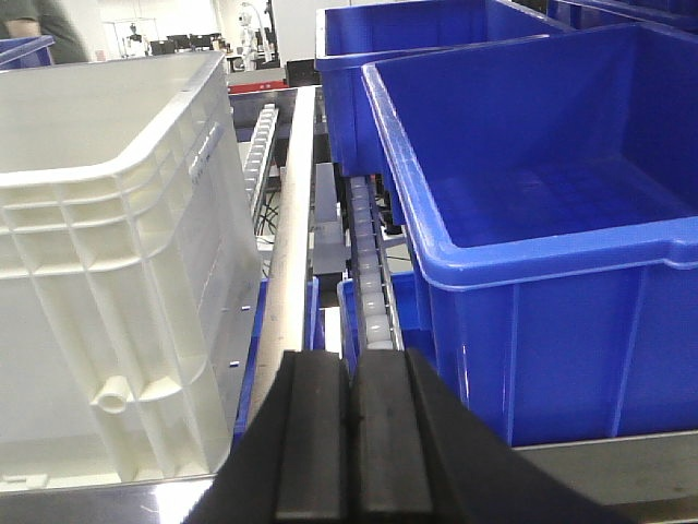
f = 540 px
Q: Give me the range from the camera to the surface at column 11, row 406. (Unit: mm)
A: It's 329 mm away.
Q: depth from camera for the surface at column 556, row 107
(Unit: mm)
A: It's about 707 mm away.
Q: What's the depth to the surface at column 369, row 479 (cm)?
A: The camera is 7.9 cm from the surface at column 369, row 479.
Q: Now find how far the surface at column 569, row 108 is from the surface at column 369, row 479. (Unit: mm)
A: Close to 718 mm.
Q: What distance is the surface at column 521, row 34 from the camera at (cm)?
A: It's roughly 93.2 cm from the lens.
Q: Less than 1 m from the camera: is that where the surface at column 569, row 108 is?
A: Yes.
